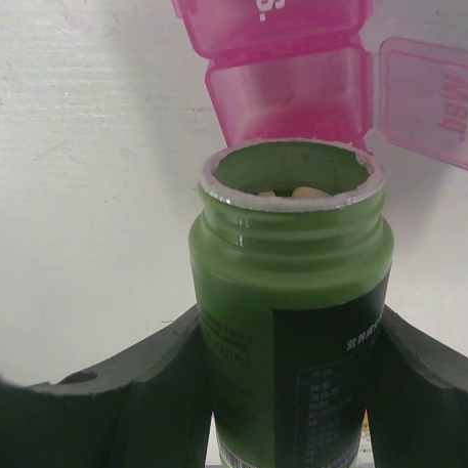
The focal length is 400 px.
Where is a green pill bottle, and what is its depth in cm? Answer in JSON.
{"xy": [288, 307], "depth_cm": 8.3}
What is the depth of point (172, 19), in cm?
10.4
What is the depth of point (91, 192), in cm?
14.9
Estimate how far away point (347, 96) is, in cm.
10.4
